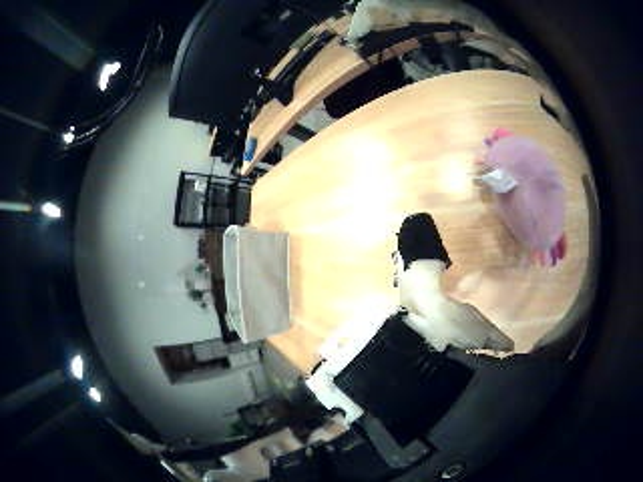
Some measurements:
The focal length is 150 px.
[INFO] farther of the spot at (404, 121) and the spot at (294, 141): The spot at (294, 141)
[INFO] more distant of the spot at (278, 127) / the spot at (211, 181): The spot at (211, 181)
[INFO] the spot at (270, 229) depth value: 572 millimetres
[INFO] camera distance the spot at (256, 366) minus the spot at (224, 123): 2009 millimetres
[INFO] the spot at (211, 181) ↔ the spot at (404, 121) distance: 3027 millimetres
